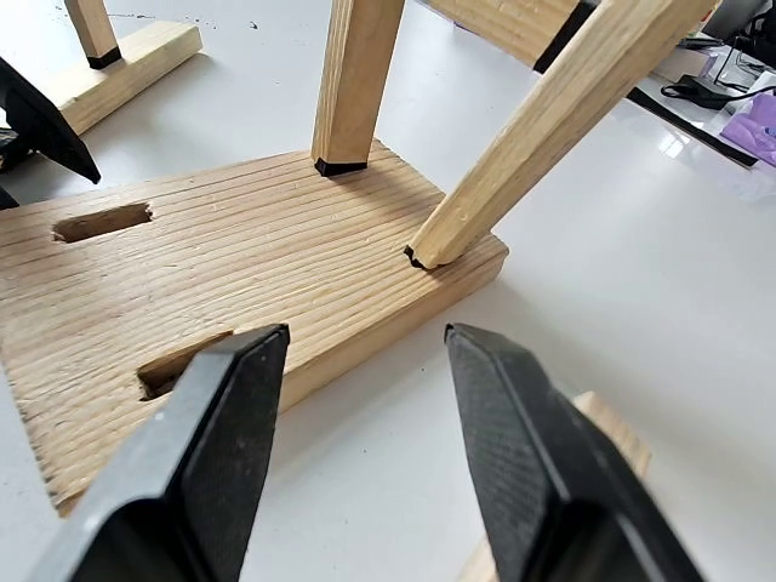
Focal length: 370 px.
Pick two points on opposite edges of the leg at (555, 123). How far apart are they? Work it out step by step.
Actual size ≈ 2.4 cm
Edge pixels: (529, 97), (575, 143)
Apparent size = √((575 - 529)² + (143 - 97)²) = 65 px
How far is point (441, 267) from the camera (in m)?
0.190
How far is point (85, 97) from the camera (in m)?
0.230
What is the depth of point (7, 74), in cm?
16.9
